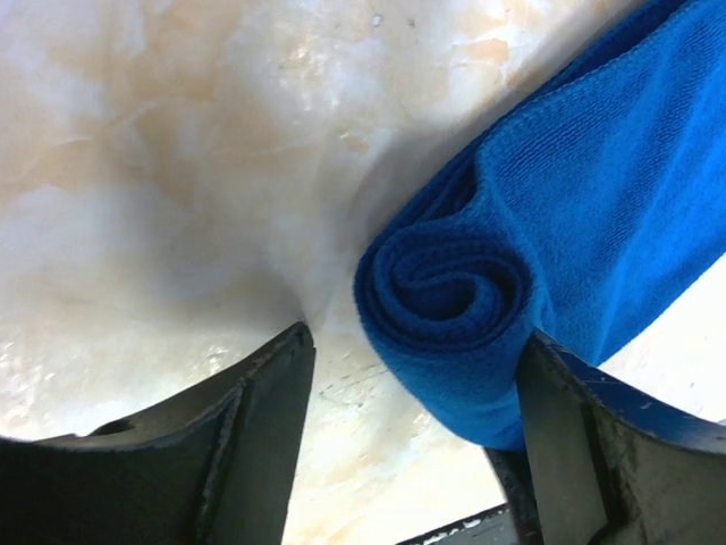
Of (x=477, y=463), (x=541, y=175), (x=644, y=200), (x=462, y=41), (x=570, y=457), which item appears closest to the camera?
(x=570, y=457)

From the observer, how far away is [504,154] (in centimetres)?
13.8

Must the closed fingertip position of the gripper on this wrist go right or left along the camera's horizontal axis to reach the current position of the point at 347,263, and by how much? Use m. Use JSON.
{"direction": "left", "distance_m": 0.019}

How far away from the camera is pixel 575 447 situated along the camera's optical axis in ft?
0.294

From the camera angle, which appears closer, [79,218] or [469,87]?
[79,218]

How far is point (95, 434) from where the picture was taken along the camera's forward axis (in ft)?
0.252

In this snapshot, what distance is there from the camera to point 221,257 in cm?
12.7

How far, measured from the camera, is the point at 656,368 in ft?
1.103

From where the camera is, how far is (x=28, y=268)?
0.108 m

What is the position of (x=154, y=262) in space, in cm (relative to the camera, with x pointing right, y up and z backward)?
(-4.8, 0.2, -12.0)

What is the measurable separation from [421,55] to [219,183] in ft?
0.192

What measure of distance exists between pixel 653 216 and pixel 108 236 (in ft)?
0.596

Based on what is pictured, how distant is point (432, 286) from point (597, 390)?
2.10 inches

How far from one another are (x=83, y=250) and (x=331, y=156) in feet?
0.195

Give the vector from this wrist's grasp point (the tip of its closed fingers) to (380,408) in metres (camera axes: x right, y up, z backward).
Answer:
(-0.008, -0.035, -0.048)

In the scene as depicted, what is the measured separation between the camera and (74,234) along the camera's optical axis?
108 mm

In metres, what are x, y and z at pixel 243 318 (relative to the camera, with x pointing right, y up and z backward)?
(-0.033, -0.013, -0.141)

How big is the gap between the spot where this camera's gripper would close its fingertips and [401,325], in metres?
0.020

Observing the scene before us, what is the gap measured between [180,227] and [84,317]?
0.100 feet

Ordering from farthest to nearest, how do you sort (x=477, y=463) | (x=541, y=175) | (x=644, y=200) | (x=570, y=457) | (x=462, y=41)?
1. (x=477, y=463)
2. (x=644, y=200)
3. (x=541, y=175)
4. (x=462, y=41)
5. (x=570, y=457)

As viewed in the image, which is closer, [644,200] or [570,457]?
[570,457]

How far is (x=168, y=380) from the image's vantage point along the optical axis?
140 millimetres

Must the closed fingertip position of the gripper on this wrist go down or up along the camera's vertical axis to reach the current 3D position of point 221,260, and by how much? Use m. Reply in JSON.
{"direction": "up", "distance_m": 0.022}

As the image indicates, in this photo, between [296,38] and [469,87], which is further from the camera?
[469,87]

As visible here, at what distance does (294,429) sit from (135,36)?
0.308 ft

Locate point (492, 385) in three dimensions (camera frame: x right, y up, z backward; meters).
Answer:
(0.038, -0.033, -0.139)

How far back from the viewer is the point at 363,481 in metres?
0.222
